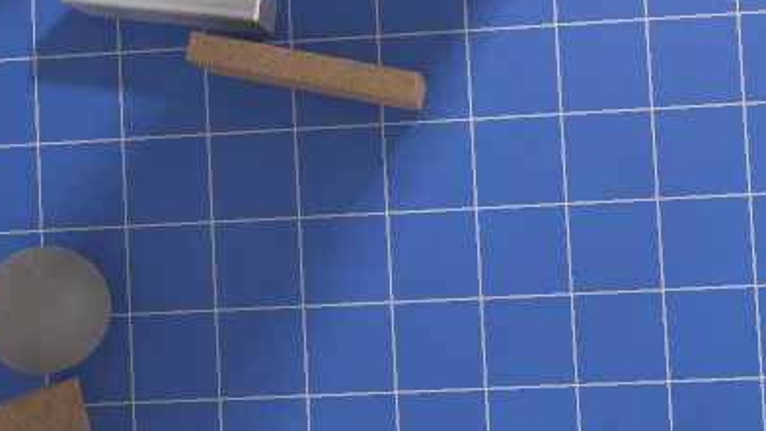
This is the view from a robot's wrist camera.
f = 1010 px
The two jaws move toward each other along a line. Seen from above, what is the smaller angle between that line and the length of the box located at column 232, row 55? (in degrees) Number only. 12
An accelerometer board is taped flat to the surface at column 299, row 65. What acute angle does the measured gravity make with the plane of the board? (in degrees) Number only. 90
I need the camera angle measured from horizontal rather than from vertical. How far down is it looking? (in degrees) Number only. 84
